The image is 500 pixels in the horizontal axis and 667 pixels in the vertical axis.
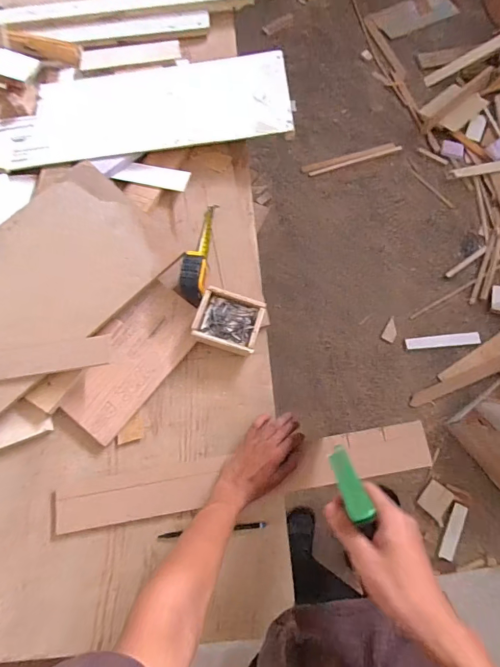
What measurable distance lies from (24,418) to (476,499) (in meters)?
1.339

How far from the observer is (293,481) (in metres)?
0.637

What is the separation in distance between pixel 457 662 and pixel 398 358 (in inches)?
47.12

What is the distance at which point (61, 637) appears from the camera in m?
0.567

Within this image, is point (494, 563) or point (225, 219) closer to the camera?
point (225, 219)

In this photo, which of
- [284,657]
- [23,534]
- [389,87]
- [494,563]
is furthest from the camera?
[389,87]

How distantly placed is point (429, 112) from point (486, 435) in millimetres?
1416

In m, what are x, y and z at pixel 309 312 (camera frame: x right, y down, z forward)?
(0.236, -0.084, 1.542)

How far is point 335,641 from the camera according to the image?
431mm

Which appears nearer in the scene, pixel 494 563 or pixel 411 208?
pixel 494 563

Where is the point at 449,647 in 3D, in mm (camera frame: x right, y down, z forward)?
(154, 243, 300)

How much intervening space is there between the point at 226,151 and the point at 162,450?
0.613 meters

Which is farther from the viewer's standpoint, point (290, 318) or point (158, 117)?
point (290, 318)

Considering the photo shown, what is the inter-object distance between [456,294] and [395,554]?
137.6 centimetres

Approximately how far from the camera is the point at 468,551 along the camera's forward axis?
125.1cm

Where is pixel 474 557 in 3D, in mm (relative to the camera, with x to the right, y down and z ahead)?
(722, 720, 1247)

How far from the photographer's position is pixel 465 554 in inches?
49.19

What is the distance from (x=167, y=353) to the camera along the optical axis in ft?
2.261

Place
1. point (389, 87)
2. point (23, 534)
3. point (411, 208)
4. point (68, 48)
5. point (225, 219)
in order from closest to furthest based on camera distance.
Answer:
point (23, 534), point (225, 219), point (68, 48), point (411, 208), point (389, 87)

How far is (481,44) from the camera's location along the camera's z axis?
71.72 inches

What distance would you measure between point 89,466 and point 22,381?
0.590 ft

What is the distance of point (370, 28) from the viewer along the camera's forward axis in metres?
1.877

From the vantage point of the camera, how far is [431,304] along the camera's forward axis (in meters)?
1.489
